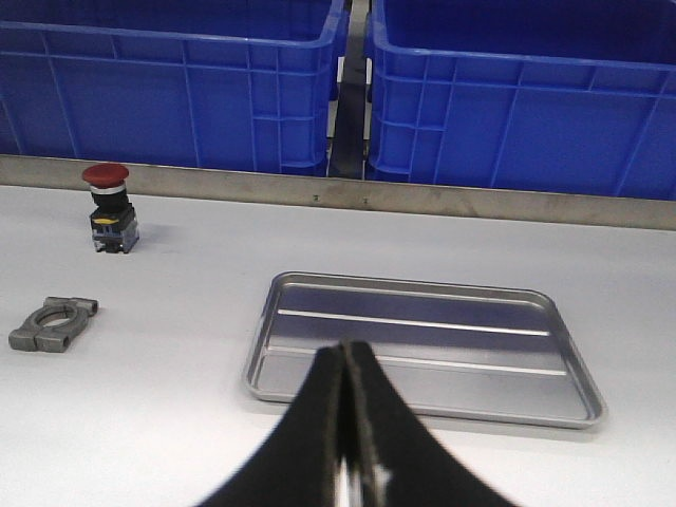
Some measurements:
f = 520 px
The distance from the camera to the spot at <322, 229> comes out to 0.531 metres.
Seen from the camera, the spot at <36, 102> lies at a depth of 0.534 metres.
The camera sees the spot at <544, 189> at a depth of 0.550 metres.
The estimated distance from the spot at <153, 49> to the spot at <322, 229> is 0.234 metres.
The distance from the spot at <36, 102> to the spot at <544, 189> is 0.534 metres.
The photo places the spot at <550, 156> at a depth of 0.527 metres.
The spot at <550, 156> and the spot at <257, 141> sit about 0.301 metres from each other.
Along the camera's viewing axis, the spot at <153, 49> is 0.489 metres out.
